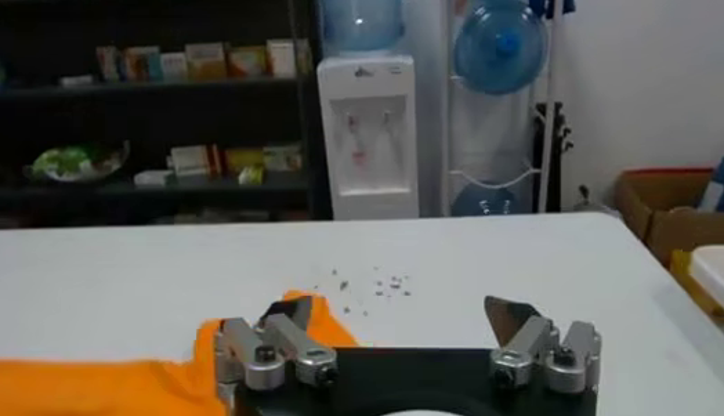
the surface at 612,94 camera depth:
1677 millimeters
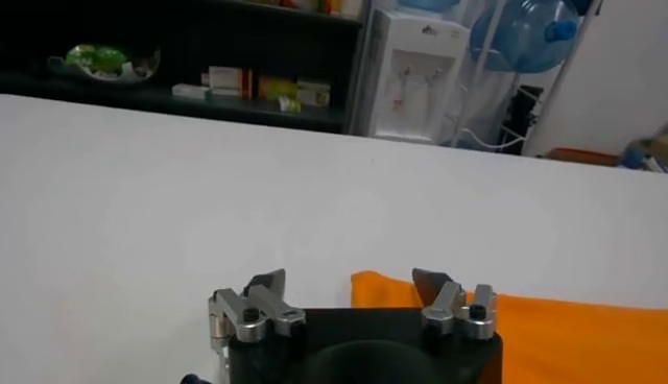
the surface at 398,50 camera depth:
1202 millimeters
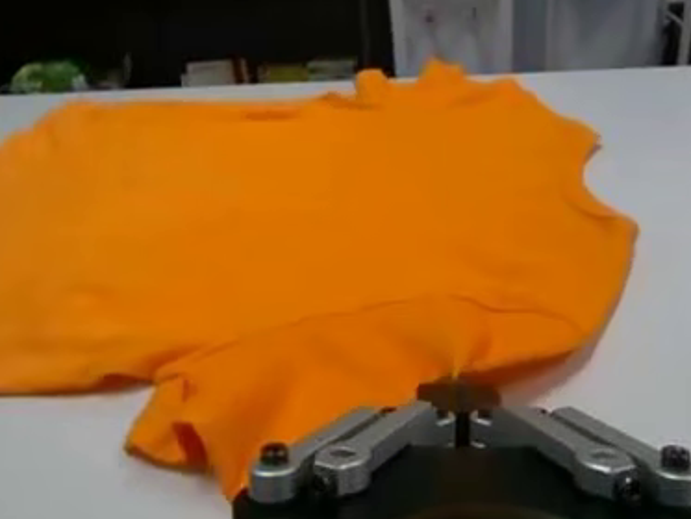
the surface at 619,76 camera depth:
612 millimeters
